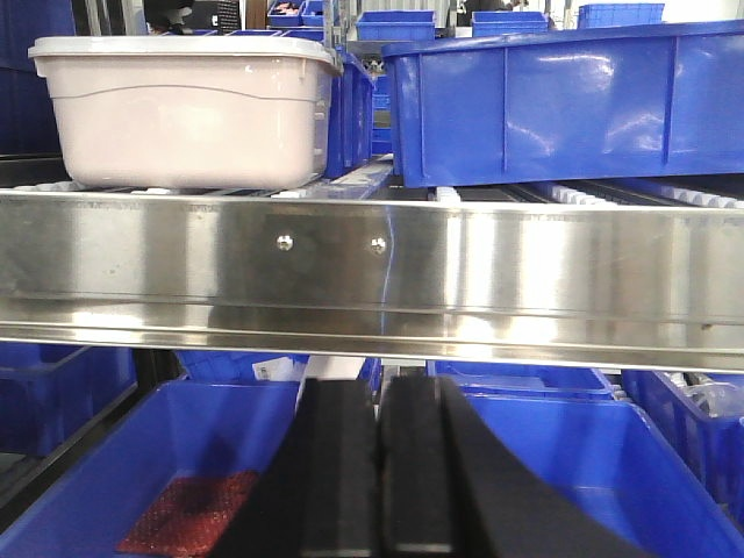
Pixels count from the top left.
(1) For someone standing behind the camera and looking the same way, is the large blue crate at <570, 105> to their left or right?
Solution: Right
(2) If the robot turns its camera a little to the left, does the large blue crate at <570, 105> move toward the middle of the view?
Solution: No
